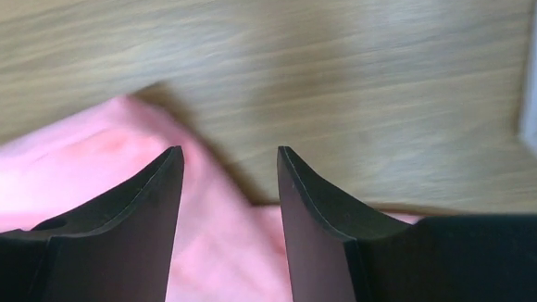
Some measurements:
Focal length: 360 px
The gap between the jaw tips and the magenta garment at (229, 280) is about 125 millimeters.
